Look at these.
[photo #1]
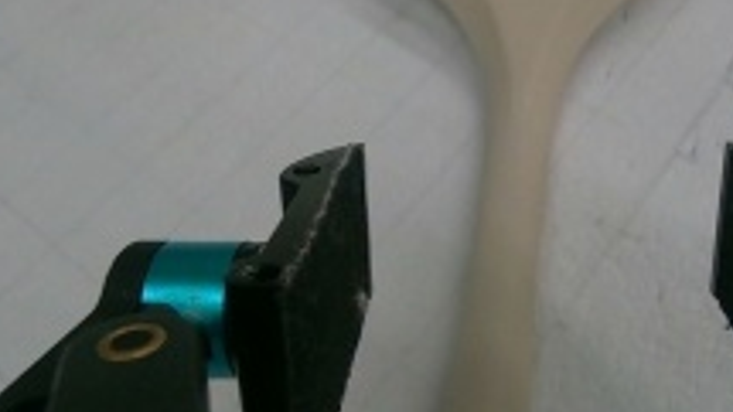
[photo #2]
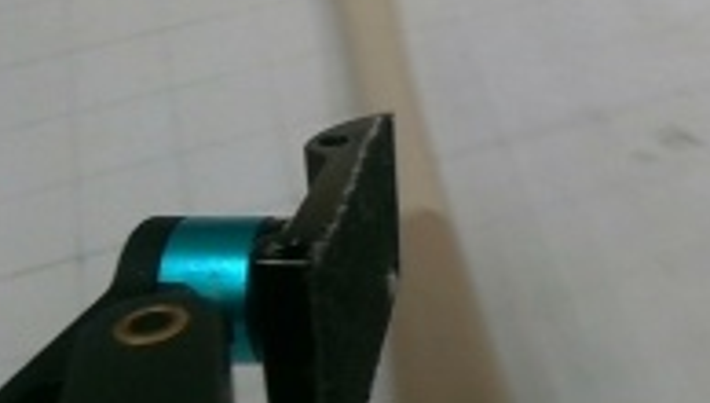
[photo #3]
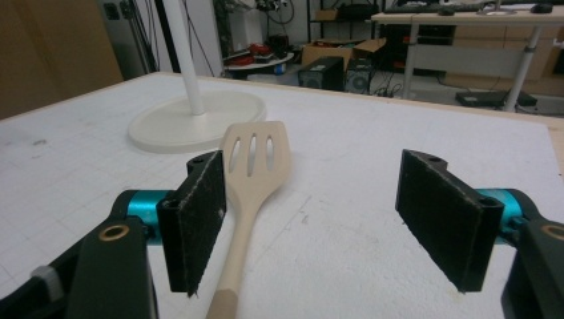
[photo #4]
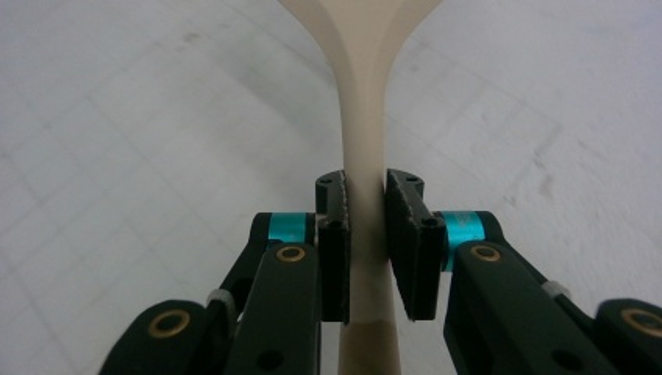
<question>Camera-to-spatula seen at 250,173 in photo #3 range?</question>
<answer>about 289 millimeters</answer>
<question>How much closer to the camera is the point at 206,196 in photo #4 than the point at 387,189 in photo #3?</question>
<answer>118 millimeters</answer>
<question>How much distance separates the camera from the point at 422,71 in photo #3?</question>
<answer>about 2494 millimeters</answer>
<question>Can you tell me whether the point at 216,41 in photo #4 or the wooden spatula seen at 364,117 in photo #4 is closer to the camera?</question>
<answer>the wooden spatula seen at 364,117 in photo #4</answer>
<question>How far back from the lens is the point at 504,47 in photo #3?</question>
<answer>about 1805 millimeters</answer>
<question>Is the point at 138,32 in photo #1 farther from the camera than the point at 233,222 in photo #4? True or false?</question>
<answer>true</answer>
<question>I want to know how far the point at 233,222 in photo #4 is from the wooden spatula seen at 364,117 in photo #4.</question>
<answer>about 81 millimeters</answer>
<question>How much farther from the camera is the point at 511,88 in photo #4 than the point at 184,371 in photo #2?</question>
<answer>98 millimeters</answer>
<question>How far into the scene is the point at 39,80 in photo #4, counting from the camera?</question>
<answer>about 189 millimeters</answer>
